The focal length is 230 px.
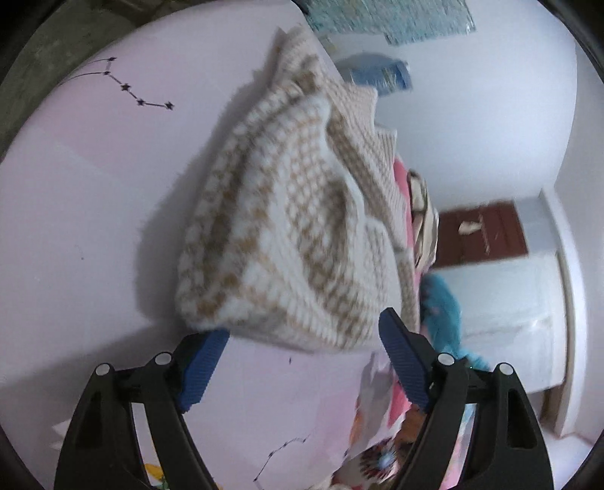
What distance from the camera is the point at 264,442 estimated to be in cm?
11.5

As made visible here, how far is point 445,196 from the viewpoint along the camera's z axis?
7.809 feet

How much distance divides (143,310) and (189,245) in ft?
0.127

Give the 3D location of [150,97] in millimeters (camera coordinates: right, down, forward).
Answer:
(-82, -85, 83)

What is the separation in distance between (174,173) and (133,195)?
0.026m

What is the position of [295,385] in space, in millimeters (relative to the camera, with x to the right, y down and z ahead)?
(-5, 95, 149)

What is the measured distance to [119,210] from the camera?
7.6cm

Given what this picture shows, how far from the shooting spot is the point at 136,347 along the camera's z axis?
0.250ft

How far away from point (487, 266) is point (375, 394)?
2.817m

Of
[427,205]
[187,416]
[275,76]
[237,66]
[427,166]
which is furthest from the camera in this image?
[427,166]

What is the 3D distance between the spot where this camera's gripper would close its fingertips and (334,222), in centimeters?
7.5

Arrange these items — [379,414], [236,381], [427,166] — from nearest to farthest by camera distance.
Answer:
1. [236,381]
2. [379,414]
3. [427,166]

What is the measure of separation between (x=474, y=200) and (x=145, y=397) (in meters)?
3.304

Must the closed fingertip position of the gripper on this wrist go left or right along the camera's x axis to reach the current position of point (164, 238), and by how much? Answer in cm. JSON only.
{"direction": "left", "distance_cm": 6.5}

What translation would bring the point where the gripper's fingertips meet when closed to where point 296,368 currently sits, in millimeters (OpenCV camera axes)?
(-4, 47, 22)

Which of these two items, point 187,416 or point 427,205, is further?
point 427,205

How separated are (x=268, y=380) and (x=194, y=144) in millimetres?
147

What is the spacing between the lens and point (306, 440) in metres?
0.150

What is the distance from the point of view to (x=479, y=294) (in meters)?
2.110

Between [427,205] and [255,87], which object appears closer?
[255,87]

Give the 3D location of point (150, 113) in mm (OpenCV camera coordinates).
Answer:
(-79, -73, 85)

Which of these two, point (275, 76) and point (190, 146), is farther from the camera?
point (275, 76)

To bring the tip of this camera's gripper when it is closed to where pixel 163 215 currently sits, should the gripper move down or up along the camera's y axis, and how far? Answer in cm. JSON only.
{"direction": "up", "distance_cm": 5.4}

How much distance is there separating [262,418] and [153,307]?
9.5 cm

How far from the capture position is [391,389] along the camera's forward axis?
39.8cm

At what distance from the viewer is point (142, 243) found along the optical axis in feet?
0.281

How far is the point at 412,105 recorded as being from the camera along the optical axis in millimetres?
1447
